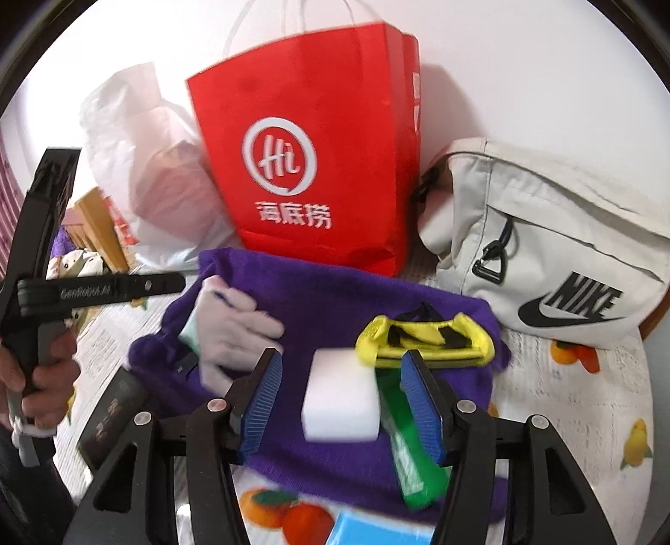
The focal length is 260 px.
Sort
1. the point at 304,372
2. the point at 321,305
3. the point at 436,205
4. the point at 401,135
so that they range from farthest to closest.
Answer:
the point at 321,305 → the point at 436,205 → the point at 304,372 → the point at 401,135

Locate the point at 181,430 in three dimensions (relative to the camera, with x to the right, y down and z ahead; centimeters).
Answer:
(-4.9, 4.9, 6.1)

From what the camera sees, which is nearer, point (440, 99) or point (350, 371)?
point (350, 371)

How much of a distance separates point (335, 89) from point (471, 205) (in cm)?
15.5

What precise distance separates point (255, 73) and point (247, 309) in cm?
23.7

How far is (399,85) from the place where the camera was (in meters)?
0.171

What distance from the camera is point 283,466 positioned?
0.158 m

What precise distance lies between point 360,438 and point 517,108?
36.7cm

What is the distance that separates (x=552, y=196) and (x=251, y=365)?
31.4 centimetres

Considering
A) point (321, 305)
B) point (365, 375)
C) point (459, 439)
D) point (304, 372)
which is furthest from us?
point (321, 305)

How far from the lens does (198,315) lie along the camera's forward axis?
0.815ft

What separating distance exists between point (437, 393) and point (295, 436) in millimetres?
165

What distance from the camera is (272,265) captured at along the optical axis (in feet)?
1.023

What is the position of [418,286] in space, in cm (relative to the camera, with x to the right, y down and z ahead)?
(8.4, 1.4, 25.6)

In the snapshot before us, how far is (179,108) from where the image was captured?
13.73 inches

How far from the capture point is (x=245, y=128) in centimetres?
22.5

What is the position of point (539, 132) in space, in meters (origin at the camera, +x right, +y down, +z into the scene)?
(0.241, -0.173, 0.211)

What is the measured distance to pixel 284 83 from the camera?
181 millimetres

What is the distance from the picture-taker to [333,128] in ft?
0.645

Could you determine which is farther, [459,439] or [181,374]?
[181,374]

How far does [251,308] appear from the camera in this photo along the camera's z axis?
0.893 feet

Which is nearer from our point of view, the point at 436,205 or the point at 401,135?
the point at 401,135

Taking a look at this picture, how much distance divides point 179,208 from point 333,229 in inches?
8.52
